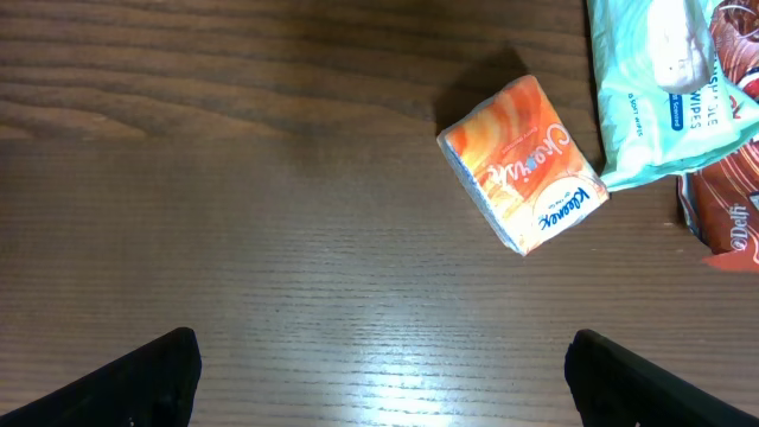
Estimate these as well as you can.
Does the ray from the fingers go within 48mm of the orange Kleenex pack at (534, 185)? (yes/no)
No.

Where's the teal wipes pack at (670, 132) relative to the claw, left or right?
Right.

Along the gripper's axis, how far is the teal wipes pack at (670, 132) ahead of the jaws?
About 11cm.

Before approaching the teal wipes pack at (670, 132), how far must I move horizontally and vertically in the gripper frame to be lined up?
Right: 14cm, up: 3cm.

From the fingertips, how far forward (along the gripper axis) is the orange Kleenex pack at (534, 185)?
About 10cm.

